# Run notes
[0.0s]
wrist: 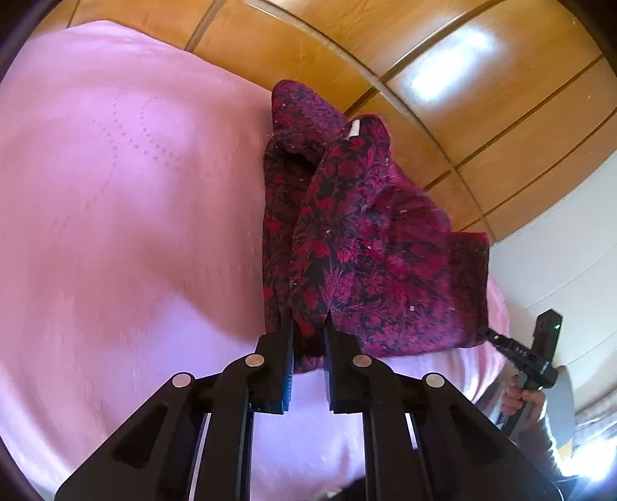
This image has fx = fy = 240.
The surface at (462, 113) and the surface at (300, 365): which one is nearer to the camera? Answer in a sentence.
The surface at (300, 365) is closer.

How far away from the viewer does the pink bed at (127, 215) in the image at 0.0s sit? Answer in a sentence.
The camera is 118 millimetres from the pink bed at (127, 215) in the image at 0.0s.

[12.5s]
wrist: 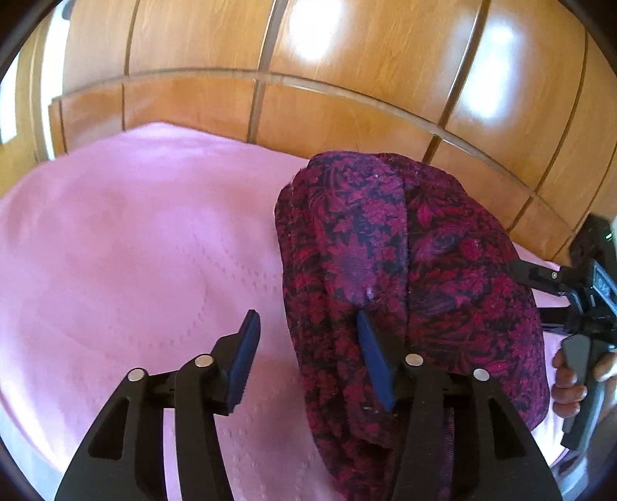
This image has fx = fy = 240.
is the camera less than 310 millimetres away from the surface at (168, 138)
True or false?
false

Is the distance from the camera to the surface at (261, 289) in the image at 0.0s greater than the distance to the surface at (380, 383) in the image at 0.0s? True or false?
true

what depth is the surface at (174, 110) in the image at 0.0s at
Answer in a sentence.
Its depth is about 185 millimetres.

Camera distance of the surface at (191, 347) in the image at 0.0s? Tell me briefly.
Somewhere near 113 millimetres.

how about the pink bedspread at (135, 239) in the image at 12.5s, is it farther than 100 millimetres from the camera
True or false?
true

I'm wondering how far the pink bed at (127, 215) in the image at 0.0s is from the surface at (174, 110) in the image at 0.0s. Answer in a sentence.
That's roughly 146 millimetres.

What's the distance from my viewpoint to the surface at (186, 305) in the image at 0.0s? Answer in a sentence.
Its depth is about 122 millimetres.

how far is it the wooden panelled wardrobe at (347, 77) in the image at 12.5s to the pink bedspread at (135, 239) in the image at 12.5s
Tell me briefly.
Close to 485 millimetres.

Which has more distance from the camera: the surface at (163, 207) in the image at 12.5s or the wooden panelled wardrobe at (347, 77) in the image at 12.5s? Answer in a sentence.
It's the wooden panelled wardrobe at (347, 77) in the image at 12.5s.

